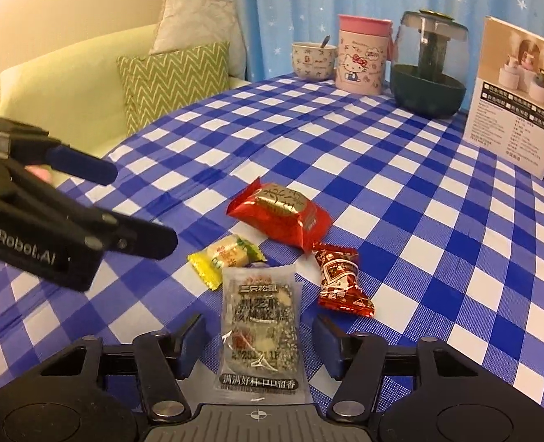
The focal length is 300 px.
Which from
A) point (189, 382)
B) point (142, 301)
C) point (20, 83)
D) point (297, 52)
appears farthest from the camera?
point (20, 83)

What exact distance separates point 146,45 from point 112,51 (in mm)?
136

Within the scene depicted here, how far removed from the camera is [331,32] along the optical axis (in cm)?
78.6

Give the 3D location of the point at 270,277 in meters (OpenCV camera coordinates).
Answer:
(-0.001, 0.027, 0.147)

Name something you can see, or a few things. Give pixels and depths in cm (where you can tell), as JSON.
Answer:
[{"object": "small dark red packet", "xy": [341, 284], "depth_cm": 16.7}, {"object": "large red packet", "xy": [282, 212], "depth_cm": 19.8}, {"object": "dark sesame bar", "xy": [260, 331], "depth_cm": 12.7}, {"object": "yellow candy", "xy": [224, 259]}]

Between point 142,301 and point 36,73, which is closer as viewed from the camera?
point 142,301

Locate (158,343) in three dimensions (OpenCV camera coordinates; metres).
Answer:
(-0.035, 0.037, 0.085)

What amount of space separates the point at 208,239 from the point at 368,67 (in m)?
0.404

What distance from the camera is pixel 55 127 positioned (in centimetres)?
90.8

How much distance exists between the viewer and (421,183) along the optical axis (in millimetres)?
263

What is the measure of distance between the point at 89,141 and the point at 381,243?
1168 millimetres

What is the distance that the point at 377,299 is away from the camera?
17.4cm

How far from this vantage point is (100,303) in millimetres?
175

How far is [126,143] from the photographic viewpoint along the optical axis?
35.1 centimetres

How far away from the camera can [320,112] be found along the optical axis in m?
0.387

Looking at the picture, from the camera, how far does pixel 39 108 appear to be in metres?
0.842

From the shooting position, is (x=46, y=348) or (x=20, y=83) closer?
(x=46, y=348)

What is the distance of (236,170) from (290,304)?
0.176m
